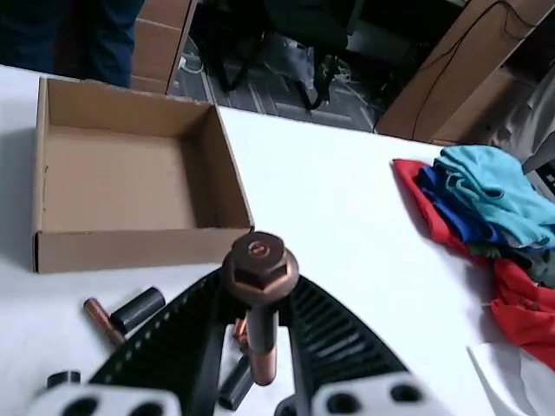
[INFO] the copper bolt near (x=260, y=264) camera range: 11.3 cm
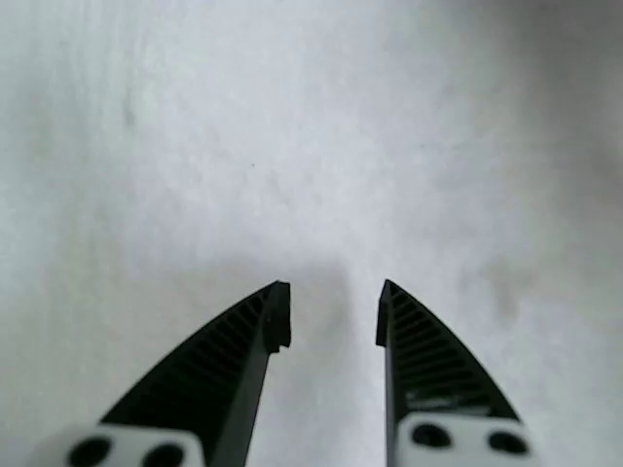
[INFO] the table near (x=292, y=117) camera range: 14.7 cm
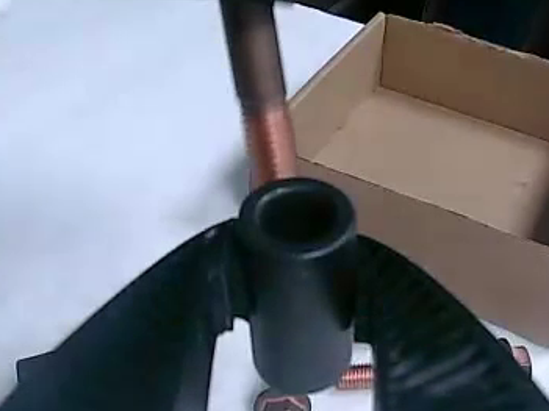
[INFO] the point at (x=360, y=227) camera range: 30.4 cm
